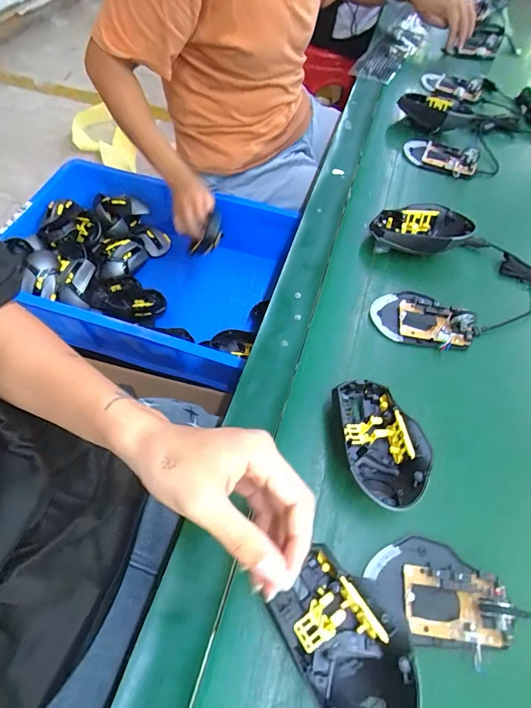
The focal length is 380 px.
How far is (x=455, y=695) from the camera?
29.3 centimetres

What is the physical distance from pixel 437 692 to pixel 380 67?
93.4cm

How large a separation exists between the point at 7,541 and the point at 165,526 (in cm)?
17.6

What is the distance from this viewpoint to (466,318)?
40.5 centimetres

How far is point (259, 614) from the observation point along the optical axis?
0.288 meters

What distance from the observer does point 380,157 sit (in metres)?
0.609

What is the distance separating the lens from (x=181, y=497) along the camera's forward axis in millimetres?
219

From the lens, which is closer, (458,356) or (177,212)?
(458,356)

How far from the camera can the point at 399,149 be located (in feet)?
2.002

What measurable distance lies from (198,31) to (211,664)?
0.871 meters

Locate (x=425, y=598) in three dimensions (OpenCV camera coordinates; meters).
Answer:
(0.121, 0.186, 0.291)

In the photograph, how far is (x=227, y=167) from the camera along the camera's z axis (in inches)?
31.37

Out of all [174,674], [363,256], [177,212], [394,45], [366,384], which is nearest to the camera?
[174,674]

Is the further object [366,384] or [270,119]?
[270,119]

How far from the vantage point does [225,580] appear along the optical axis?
293 mm

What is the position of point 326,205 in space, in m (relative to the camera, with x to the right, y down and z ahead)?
(0.084, -0.204, 0.527)

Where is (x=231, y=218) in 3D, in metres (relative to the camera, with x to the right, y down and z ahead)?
(-0.078, -0.306, 0.865)

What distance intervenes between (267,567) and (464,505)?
0.210 m

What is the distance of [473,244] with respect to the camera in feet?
1.595

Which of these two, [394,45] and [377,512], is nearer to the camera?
[377,512]

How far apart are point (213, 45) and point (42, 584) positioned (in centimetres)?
80.9

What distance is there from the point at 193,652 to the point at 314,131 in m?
0.905

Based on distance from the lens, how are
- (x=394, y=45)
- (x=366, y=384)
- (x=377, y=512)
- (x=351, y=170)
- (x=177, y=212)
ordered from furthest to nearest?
(x=394, y=45) > (x=177, y=212) > (x=351, y=170) > (x=366, y=384) > (x=377, y=512)
